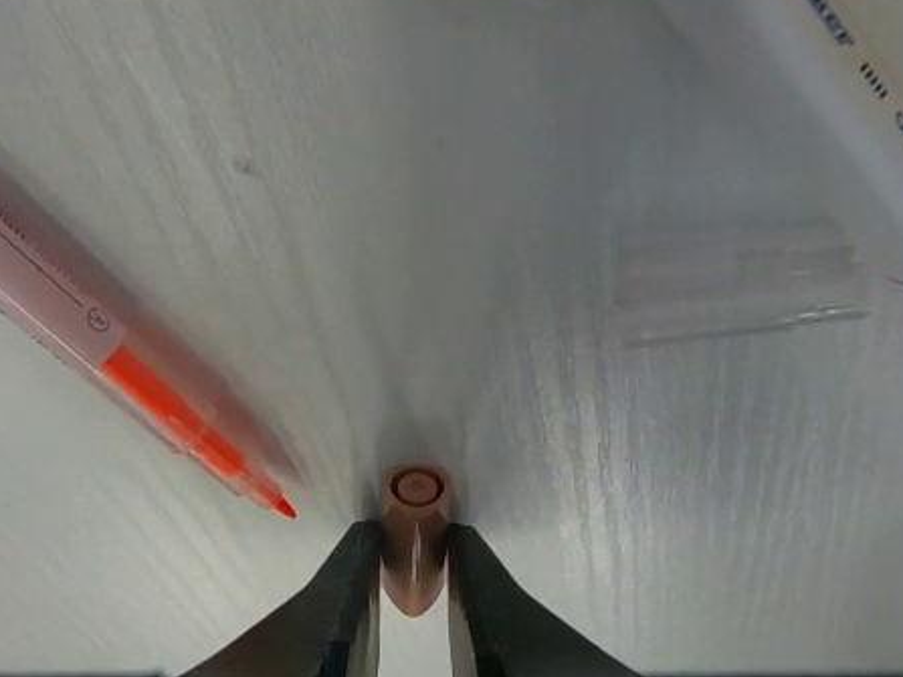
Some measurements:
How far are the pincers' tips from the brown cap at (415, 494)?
0.5 inches
